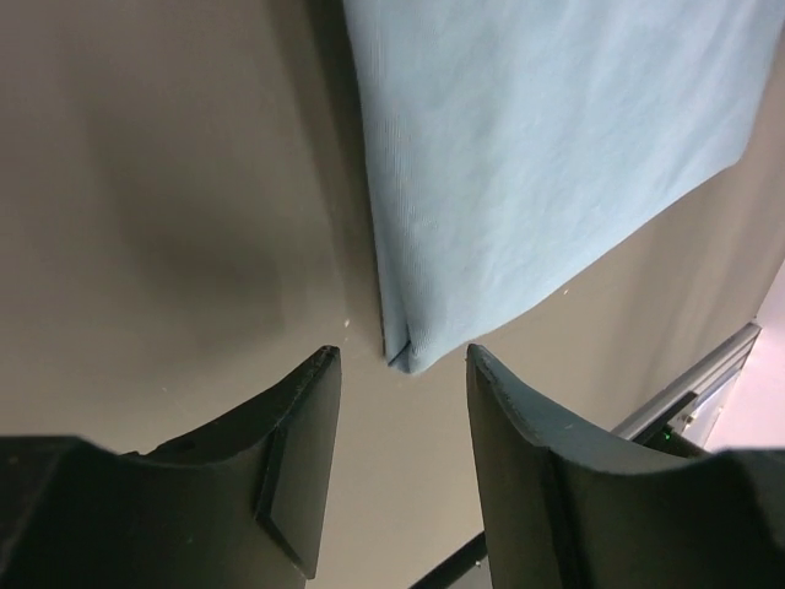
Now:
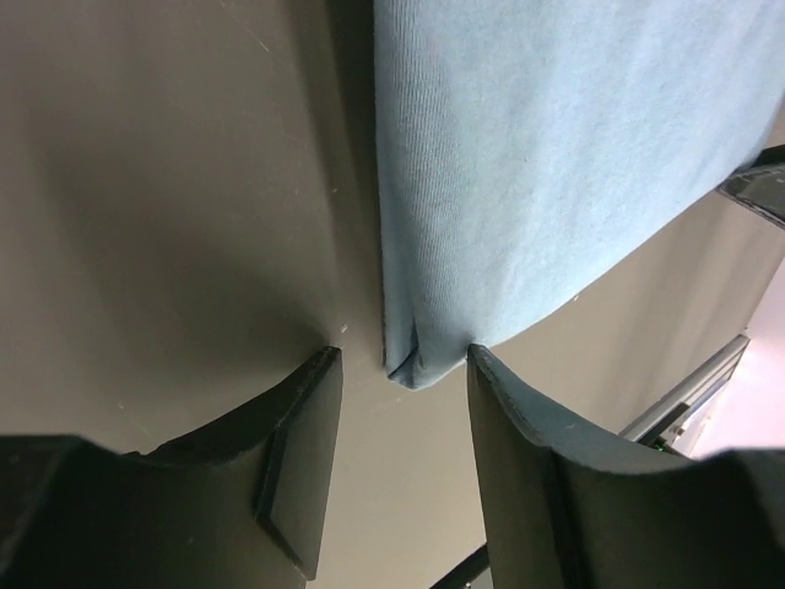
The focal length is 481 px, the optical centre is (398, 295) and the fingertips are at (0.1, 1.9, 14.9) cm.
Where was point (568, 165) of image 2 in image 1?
[536, 176]
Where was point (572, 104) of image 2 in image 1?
[535, 125]
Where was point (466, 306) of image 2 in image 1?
[448, 301]
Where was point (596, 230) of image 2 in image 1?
[571, 229]
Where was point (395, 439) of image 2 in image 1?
[397, 421]
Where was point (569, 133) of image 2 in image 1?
[534, 148]
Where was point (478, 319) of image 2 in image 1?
[461, 313]
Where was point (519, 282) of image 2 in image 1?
[497, 279]
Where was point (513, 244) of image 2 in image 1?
[488, 246]
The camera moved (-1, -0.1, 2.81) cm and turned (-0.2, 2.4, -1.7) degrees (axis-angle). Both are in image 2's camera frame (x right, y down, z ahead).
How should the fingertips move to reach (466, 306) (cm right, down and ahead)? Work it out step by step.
In image 1: (448, 301)
Lens distortion: small
Without the rotation = (448, 301) rotated by (0.2, -2.4, 1.7) degrees = (428, 300)
Disparity in x = 428 - 466 = -38 px
Pixels from centre = 428 - 398 = 30 px
Depth = (focal length * move right - pixels from centre * move ahead) / disparity = (481 * (-1) - 30 * 2.81) / (-38) = (-481 - 84.3) / (-38) = -565.3 / (-38) = 14.9 cm
Right of the camera = (x - centre x) * depth / focal length = (466 - 398) * 14.9 / 481 = 2.1 cm
Down from the camera = (y - centre y) * depth / focal length = (306 - 295) * 14.9 / 481 = 0.3 cm
Offset = (right, down, depth) - fingertips = (2.1, 0.3, 14.9) - (0.1, 1.9, 14.9) = (2.0, -1.6, 0.0) cm
Is that point where the fingertips would close? maybe
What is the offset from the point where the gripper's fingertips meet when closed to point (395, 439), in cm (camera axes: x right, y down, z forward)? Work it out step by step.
In image 1: (397, 421)
Lens distortion: small
Without the rotation = (397, 421) rotated by (0.2, -2.4, 1.7) degrees = (373, 419)
Disparity in x = 373 - 395 = -22 px
Pixels from centre = 373 - 398 = -25 px
Depth = (focal length * move right - pixels from centre * move ahead) / disparity = (481 * (-1) - (-25) * 2.81) / (-22) = (-481 - (-70.25)) / (-22) = -410.75 / (-22) = 18.7 cm
Right of the camera = (x - centre x) * depth / focal length = (395 - 398) * 18.7 / 481 = -0.1 cm
Down from the camera = (y - centre y) * depth / focal length = (439 - 295) * 18.7 / 481 = 5.6 cm
Offset = (right, down, depth) - fingertips = (-0.1, 5.6, 18.7) - (0.1, 1.9, 14.9) = (-0.2, 3.7, 3.8) cm
Is that point where the fingertips would close? no
